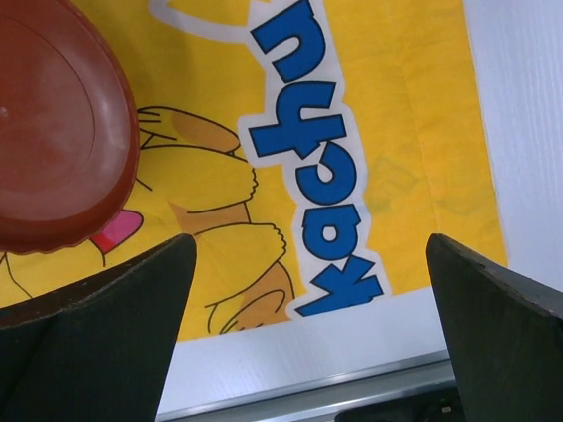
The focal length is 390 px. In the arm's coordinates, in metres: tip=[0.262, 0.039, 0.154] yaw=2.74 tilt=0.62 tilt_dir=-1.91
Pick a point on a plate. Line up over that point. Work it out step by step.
Plate: at (49, 145)
Going straight down, the gripper lands at: (321, 167)
Offset right in the image ≈ -0.179 m
Offset up in the image ≈ 0.019 m
Image right, in the arm's axes = (cos(yaw), sin(yaw)) = (cos(2.74), sin(2.74)) = (-0.920, 0.391)
Image up, in the arm's axes = (-sin(yaw), cos(yaw)) = (-0.391, -0.920)
Move = offset right · image right + offset up · image up = -0.179 · (-0.920, 0.391) + 0.019 · (-0.391, -0.920) = (0.157, -0.087) m
Goal = tip + move = (0.262, 0.039) + (0.157, -0.087) = (0.419, -0.048) m
Length of the move = √(0.157² + (-0.087)²) = 0.179 m
Already lined up (within 0.02 m)? 0.179 ≥ 0.02, so no
